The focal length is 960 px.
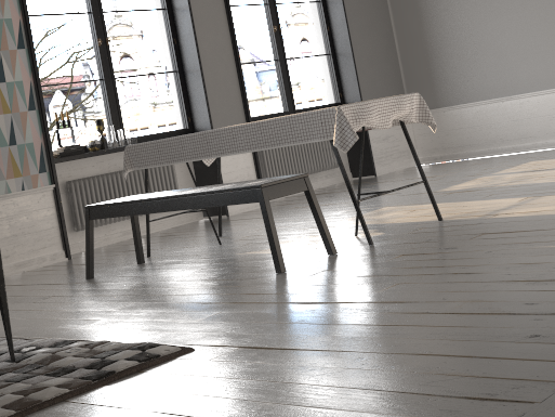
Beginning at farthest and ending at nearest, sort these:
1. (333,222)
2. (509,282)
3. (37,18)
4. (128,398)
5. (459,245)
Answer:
(37,18)
(333,222)
(459,245)
(509,282)
(128,398)

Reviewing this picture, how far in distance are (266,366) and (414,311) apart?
0.69 metres

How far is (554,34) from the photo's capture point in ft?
32.0

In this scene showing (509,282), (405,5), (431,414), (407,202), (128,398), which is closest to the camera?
(431,414)

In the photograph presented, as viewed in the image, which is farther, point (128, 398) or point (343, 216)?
point (343, 216)

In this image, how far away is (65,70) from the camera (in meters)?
44.9

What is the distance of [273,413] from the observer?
2604 millimetres

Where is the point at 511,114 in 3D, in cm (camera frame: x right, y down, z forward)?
(245, -100, 1024)

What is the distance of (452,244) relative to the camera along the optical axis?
4909 mm

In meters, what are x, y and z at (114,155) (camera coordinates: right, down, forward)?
(-1.42, -0.46, 8.23)

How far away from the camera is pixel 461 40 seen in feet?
34.3

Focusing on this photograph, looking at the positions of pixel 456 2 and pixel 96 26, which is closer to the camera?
pixel 96 26

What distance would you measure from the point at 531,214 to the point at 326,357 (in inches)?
107

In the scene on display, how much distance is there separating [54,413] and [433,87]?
8428 millimetres

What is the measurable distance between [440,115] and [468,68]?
634mm

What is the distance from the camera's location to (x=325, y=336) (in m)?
3.36

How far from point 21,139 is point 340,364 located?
15.9ft

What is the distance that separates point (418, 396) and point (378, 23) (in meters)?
8.65

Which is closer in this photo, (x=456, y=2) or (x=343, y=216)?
(x=343, y=216)

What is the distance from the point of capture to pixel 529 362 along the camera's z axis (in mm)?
2677

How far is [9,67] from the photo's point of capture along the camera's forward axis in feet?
23.5

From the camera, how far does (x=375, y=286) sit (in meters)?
4.14

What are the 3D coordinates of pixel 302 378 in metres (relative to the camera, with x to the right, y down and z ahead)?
(0.07, 0.49, 2.89)
